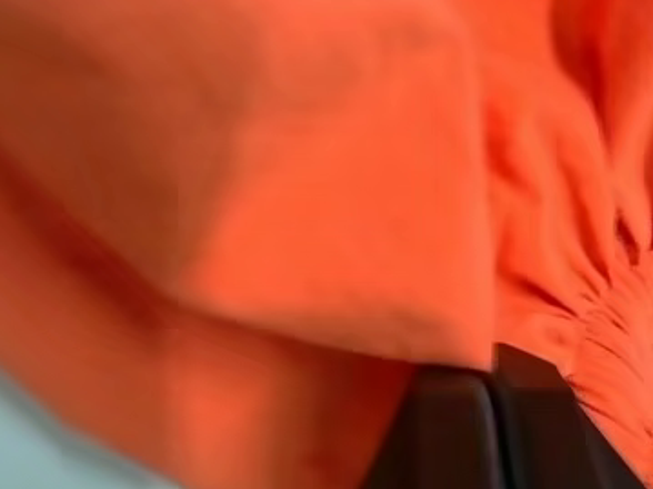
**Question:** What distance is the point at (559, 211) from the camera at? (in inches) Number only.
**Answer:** 3.9

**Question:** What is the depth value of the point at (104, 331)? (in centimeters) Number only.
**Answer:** 8.0

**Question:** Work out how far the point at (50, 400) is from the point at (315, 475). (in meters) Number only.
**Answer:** 0.032

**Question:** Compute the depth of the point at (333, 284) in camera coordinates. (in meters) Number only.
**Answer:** 0.078

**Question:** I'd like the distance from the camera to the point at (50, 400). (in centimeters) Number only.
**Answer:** 7.8

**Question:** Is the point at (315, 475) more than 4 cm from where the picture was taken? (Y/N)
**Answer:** Y

